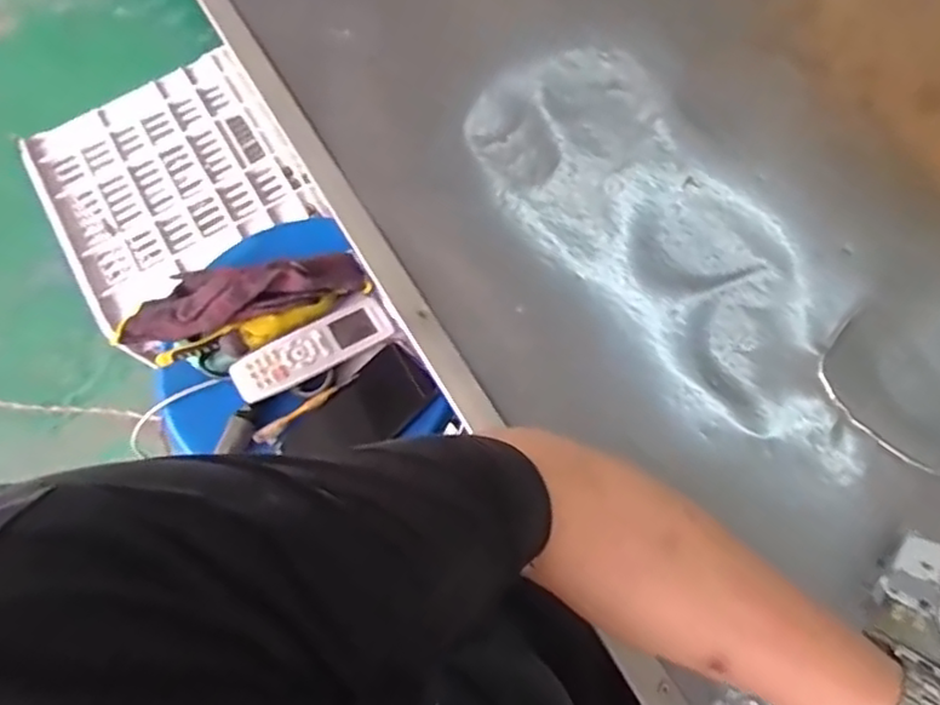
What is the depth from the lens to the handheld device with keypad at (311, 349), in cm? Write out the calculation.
Edges: (235, 386), (385, 310)
Physical size across the line of sight ≈ 17.6 cm
Size in the image = √((385 − 235)² + (386 − 310)²) = 168 px
Focal length ≈ 690 px
Distance = focal length × physical size ÷ size in the image = 690 × 17.6 ÷ 168 = 72.3 cm
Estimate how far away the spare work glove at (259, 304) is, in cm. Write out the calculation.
Edges: (125, 319), (362, 291)
Physical size across the line of sight ≈ 25.2 cm
Size in the image = √((362 − 125)² + (319 − 291)²) = 239 px
Distance = focal length × physical size ÷ size in the image = 690 × 25.2 ÷ 239 = 72.8 cm
